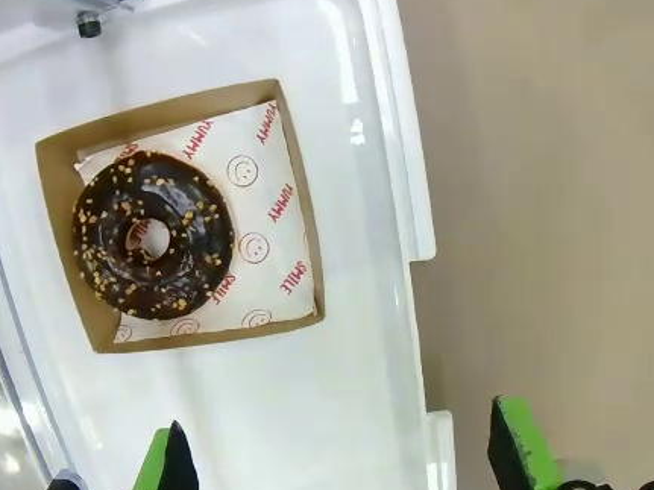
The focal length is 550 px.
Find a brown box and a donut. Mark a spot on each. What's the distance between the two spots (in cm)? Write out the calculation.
Brown box: at (66, 149), depth ≈ 29.0 cm
Donut: at (146, 187), depth ≈ 28.8 cm
Difference across the image ≈ 5.5 cm
Depth difference = 29.0 - 28.8 = 0.2 cm
Distance = √(difference across the image² + depth difference²) = √(5.5² + 0.2²) = 5.5 cm
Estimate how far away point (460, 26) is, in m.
0.280
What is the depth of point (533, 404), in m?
0.339
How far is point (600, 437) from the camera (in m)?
0.344
